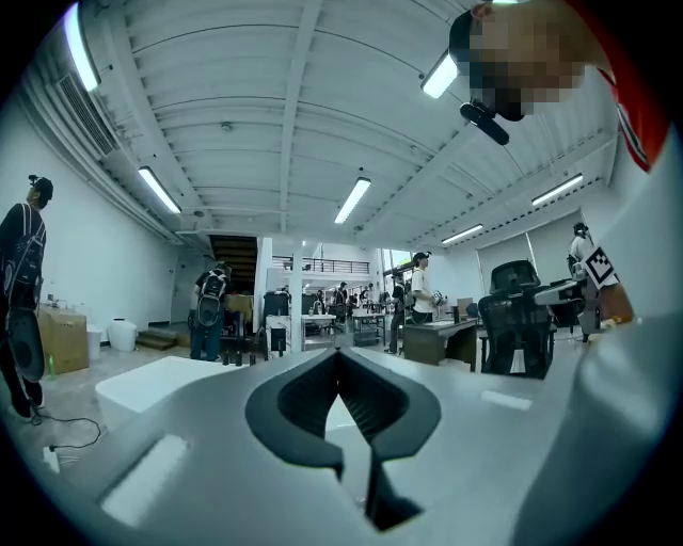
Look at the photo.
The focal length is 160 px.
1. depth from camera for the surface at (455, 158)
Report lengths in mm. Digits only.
1567
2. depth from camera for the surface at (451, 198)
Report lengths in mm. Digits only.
2653
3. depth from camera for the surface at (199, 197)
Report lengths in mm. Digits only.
2297
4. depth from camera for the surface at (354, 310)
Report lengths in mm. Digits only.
3850
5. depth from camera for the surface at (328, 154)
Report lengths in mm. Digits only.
1865
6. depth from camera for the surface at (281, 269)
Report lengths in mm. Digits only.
4880
